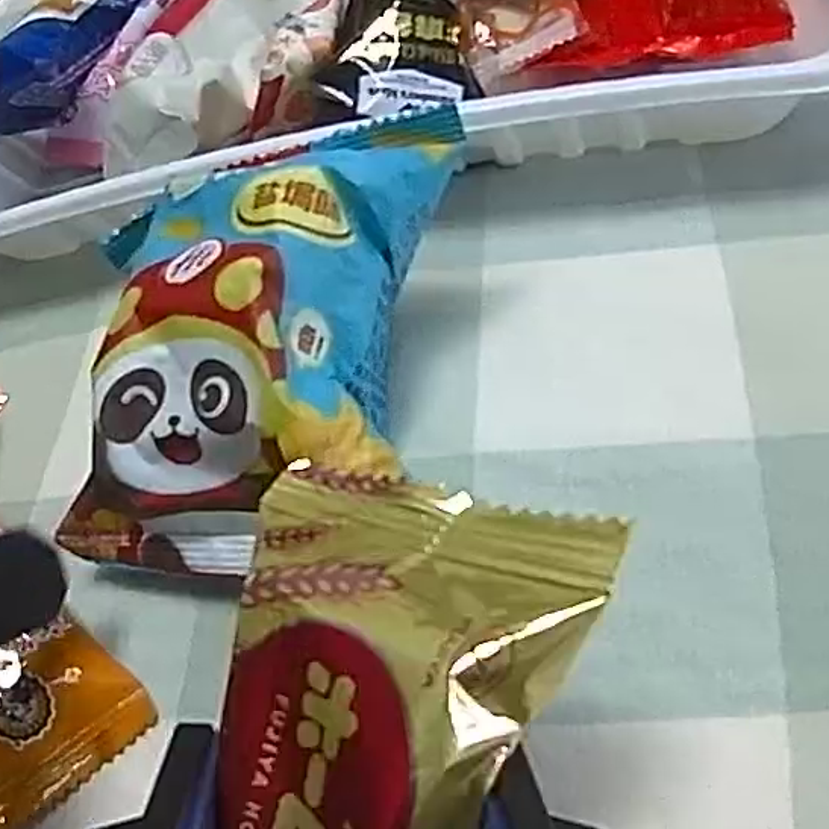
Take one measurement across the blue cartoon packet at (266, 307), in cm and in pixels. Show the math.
Actual size ≈ 7.9 cm
Edges: (219, 575), (294, 148)
Size in the image = √((294 − 219)² + (575 − 148)²) = 434 px
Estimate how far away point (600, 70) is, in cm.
21.5
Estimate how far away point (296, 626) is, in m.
0.109
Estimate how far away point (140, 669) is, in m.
0.175
